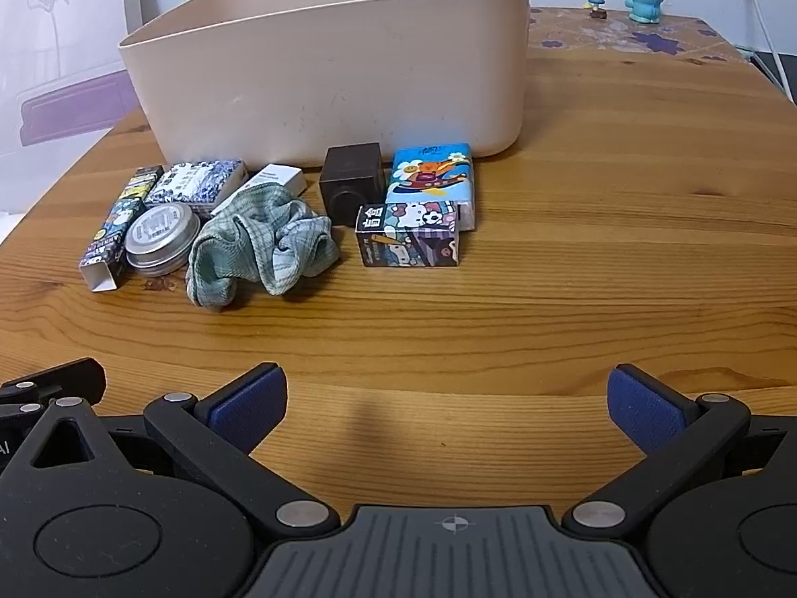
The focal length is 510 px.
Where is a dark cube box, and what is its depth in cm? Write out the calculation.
Pixel: (354, 181)
Endpoints: (320, 189), (385, 181)
Apparent span = sqrt((385 - 320)^2 + (189 - 181)^2) = 65 px
Actual span: about 3.7 cm
Distance from the camera = focal length * actual span / apparent span = 510 * 3.7 / 65 = 29.0 cm
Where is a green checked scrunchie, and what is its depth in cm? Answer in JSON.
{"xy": [263, 245], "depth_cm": 23.2}
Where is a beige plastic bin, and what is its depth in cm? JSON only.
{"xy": [337, 63], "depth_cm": 27.5}
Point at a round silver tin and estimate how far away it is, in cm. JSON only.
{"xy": [160, 238], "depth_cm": 26.5}
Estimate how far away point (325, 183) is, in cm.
27.1
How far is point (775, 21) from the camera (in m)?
0.60
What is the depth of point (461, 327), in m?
0.23
